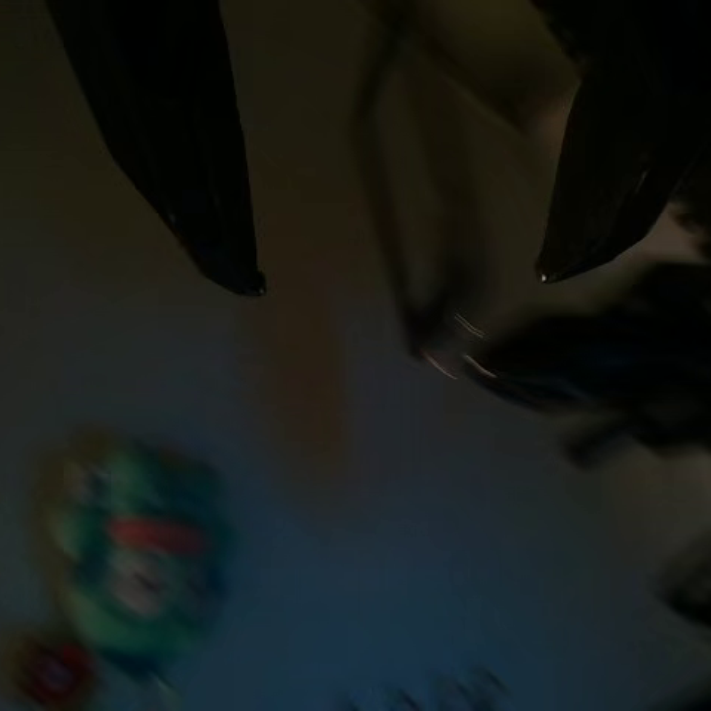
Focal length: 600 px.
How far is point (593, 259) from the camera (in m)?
0.100
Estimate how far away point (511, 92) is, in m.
0.839
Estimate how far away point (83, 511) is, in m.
0.259
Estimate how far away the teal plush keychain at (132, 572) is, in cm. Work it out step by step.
Actual size ≈ 8.9 cm
Edge pixels: (107, 660), (166, 458)
Apparent size = √((166 - 107)² + (660 - 458)²) = 210 px
Depth = focal length × actual size / apparent size = 600 × 8.9 / 210 = 25.4 cm
